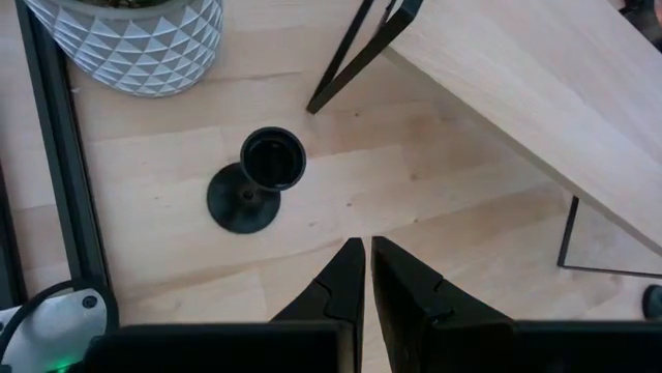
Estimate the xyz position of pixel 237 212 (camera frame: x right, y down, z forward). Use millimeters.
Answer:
(-88, 21, 307)

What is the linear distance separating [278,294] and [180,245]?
0.102 metres

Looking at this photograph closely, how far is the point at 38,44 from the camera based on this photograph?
258mm

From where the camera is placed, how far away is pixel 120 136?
0.289 metres

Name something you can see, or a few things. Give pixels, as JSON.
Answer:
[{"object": "candle stick holder", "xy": [251, 189]}]

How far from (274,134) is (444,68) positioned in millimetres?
143

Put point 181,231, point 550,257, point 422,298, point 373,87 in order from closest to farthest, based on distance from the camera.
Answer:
point 422,298, point 181,231, point 373,87, point 550,257

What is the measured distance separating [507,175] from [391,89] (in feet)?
0.652

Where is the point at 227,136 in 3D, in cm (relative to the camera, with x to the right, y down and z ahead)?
(-10.3, -5.2, 32.3)

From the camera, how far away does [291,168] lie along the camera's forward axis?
17.4cm

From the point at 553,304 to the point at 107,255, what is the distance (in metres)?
0.530

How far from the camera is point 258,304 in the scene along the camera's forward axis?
0.317 m

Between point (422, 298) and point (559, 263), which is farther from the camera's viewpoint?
point (559, 263)

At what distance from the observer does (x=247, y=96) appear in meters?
0.334

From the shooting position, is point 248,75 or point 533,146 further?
point 248,75

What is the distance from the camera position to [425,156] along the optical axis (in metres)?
0.403

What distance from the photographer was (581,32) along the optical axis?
302mm

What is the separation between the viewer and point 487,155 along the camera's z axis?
0.438m
